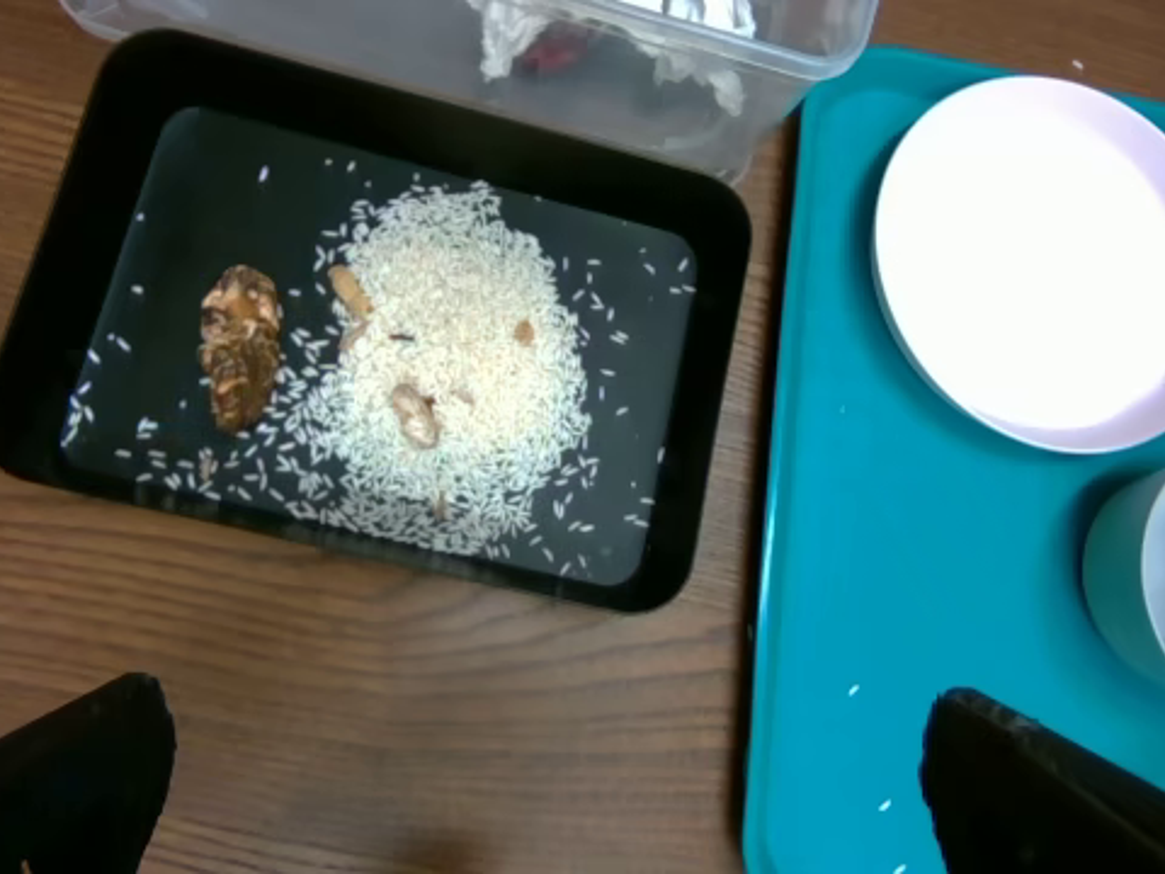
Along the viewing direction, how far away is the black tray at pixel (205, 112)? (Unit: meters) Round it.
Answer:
0.35 meters
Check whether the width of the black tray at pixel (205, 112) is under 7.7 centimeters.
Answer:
No
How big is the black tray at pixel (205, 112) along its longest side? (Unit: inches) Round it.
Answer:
11 inches
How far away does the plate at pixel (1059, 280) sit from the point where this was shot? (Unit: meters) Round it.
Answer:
0.39 meters
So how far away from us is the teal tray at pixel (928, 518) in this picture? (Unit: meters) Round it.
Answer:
0.36 meters
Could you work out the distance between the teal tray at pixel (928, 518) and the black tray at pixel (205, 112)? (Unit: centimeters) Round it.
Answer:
37 centimeters
